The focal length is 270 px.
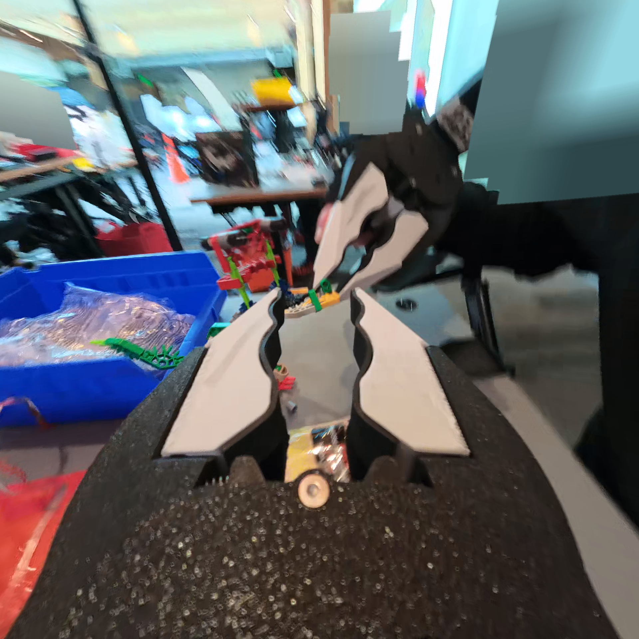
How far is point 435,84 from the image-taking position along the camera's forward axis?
332.5 centimetres

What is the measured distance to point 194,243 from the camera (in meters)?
2.646

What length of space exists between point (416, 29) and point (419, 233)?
193.80 inches

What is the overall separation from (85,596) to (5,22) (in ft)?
19.605

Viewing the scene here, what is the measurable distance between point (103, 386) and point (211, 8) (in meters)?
6.014

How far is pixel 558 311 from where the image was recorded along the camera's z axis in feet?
4.844

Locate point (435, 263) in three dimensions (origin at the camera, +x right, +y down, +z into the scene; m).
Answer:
(0.148, -0.071, 0.341)

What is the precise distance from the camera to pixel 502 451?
6.2 centimetres

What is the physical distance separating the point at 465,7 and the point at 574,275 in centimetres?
307.8

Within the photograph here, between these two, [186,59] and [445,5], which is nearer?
[445,5]

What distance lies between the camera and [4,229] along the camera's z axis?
201.7cm

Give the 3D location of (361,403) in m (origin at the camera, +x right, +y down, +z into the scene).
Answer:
(0.012, 0.023, 0.073)

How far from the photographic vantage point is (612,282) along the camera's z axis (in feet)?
0.851

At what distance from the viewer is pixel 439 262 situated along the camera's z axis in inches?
13.54

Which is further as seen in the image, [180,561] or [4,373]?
[4,373]

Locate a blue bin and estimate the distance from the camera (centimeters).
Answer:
(104, 373), 23.2 centimeters

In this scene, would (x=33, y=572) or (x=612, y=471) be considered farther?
(x=612, y=471)

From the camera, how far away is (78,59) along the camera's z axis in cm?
342.1

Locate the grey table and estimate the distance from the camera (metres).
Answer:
[311,345], 0.361 metres
